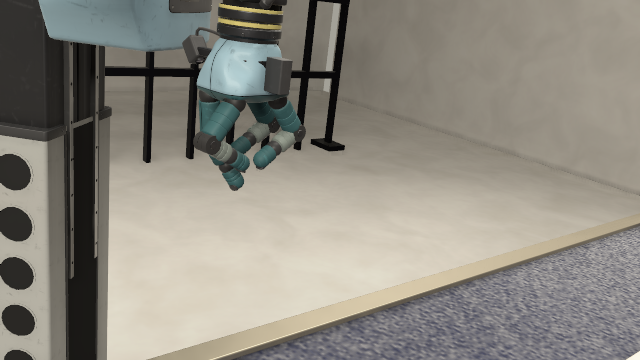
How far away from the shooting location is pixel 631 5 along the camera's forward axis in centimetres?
433.9

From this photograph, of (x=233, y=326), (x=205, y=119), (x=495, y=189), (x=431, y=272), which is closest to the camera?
(x=205, y=119)

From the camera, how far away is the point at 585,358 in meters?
0.648

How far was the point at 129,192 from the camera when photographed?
10.573 feet

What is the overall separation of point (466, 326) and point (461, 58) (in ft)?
17.004

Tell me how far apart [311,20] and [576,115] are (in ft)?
7.447

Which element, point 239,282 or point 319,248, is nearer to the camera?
point 239,282

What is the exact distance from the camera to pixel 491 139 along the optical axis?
539.0 centimetres

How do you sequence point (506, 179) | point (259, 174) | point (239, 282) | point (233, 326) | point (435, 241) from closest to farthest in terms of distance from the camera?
1. point (233, 326)
2. point (239, 282)
3. point (435, 241)
4. point (259, 174)
5. point (506, 179)

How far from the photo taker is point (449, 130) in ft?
18.878

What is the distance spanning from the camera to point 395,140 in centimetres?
523.9

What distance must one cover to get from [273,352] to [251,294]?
5.771 ft

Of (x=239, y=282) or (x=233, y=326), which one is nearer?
(x=233, y=326)

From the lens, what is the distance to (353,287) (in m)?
2.471

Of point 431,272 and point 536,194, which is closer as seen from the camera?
point 431,272

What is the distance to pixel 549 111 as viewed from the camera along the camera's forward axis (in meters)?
4.922

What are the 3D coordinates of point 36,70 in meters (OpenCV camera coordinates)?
(-0.405, -0.156, 0.845)

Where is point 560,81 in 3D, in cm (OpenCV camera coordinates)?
(196.2, -80.3, 482.2)

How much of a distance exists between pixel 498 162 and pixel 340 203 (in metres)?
2.005

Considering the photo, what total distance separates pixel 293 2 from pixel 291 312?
5.269 meters

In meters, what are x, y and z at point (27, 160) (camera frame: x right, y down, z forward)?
(-0.431, -0.029, 0.872)

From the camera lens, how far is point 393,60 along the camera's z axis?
624.1 centimetres

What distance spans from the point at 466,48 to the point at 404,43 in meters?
0.791
